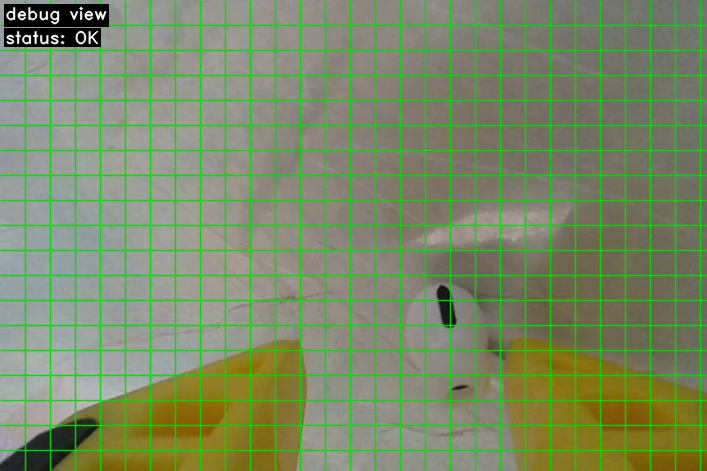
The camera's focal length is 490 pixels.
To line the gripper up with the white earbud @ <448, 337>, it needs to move 8 millimeters right.
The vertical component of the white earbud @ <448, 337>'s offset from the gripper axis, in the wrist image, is 7 millimeters up.
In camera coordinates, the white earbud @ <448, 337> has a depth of 90 millimeters.
